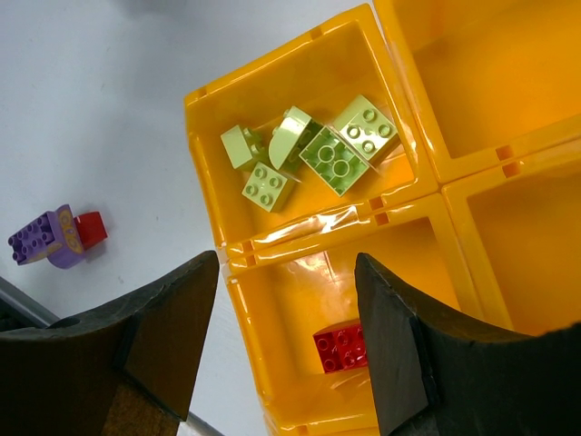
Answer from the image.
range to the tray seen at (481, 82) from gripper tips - 20.6 centimetres
